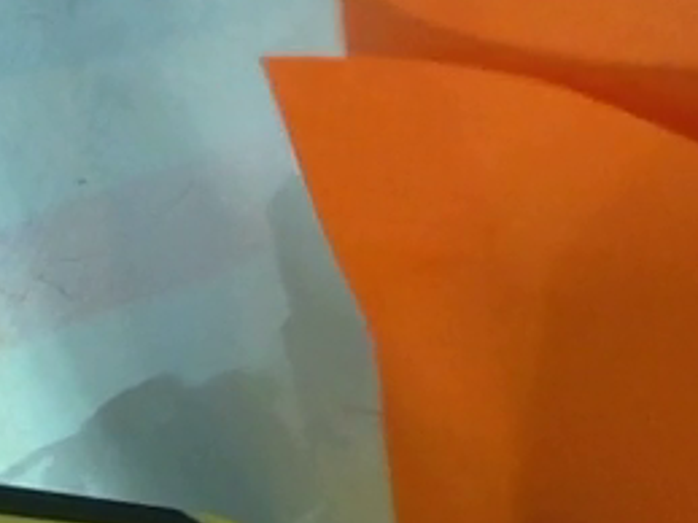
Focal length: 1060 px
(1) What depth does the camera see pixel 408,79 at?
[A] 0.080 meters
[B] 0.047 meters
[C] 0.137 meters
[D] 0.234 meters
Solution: A
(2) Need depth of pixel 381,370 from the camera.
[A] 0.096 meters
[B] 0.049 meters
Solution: A
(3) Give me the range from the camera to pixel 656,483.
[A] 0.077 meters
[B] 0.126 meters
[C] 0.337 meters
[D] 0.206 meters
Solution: A
